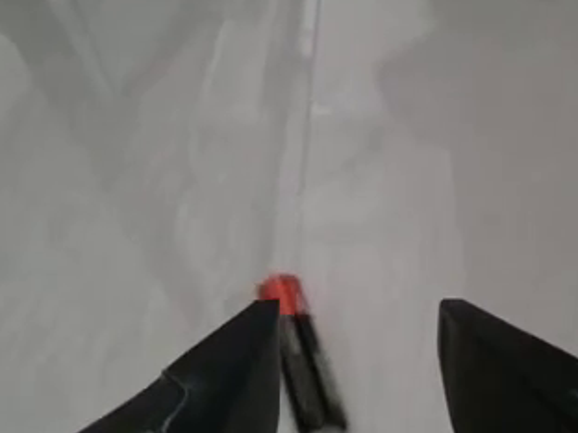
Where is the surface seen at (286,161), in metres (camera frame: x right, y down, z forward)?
(-0.001, -0.020, 0.219)

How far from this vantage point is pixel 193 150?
9.11 inches

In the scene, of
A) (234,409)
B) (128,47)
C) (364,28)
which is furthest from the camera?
(128,47)

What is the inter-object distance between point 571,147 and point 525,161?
16 mm

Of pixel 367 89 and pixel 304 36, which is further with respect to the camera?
pixel 304 36

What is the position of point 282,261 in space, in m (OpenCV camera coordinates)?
(-0.002, 0.014, 0.192)

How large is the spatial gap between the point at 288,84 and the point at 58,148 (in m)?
0.097

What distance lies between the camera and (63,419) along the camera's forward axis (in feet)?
0.570

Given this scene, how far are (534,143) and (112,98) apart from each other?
0.171 metres

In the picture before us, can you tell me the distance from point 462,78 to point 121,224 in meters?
0.137

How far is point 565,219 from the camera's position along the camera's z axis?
182mm

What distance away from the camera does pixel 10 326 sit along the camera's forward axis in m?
0.198

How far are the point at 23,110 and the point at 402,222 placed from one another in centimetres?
17.8

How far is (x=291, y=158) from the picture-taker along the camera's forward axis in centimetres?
21.9

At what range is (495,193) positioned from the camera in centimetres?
19.3

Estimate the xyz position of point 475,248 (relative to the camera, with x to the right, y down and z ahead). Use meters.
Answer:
(0.057, 0.010, 0.182)

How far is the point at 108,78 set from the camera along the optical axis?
0.886 ft

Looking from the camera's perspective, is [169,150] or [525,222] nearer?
[525,222]

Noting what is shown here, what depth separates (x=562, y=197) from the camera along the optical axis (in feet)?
0.613

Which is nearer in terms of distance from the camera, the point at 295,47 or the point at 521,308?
the point at 521,308

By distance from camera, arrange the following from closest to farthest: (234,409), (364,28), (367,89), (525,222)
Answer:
1. (234,409)
2. (525,222)
3. (367,89)
4. (364,28)

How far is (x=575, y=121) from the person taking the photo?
20.4 centimetres

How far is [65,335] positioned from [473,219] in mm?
134
